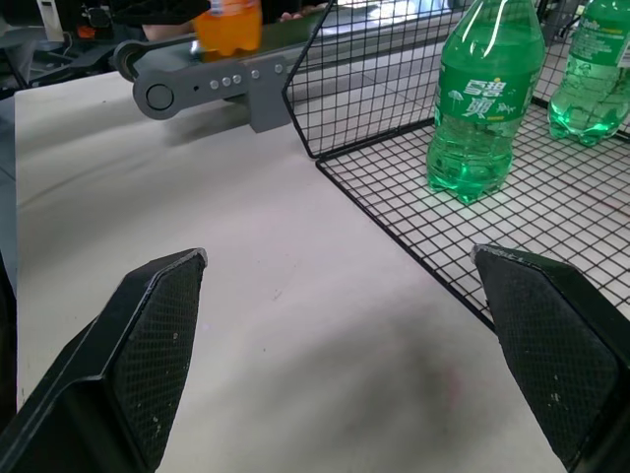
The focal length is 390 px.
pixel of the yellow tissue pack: no yellow tissue pack in view
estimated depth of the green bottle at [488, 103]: 24 cm
